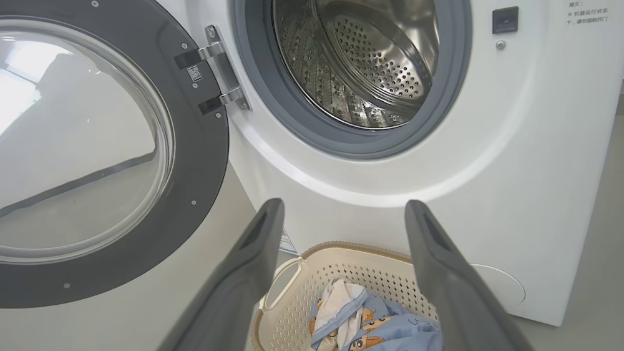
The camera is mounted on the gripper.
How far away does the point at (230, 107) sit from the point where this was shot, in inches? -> Roughly 21.6 inches.
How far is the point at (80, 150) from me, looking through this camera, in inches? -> Depth: 17.1 inches.
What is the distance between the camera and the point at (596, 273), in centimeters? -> About 49.8 centimeters.
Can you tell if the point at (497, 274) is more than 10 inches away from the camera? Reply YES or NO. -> YES
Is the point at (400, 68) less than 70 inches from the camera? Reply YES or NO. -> YES
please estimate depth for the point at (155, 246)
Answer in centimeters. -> The point at (155, 246) sits about 50.9 centimeters away.
